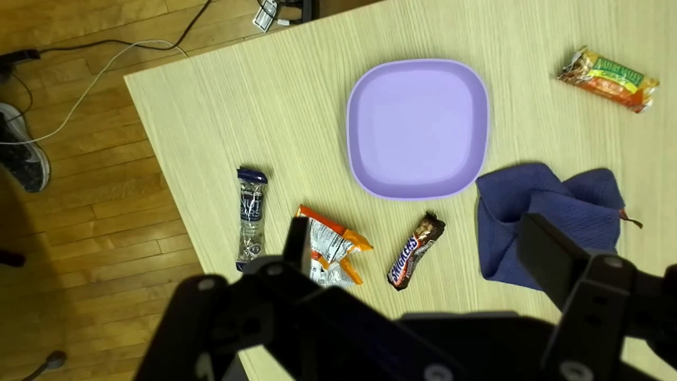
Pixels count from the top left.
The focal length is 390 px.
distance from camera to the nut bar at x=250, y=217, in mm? I'd estimate 556 millimeters.
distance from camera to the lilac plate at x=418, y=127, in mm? I'd estimate 531 millimeters.
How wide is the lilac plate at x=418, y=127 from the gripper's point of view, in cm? The lilac plate at x=418, y=127: about 18.6 centimeters.
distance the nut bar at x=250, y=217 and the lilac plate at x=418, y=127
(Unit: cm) Straight line: 26.8 centimeters.
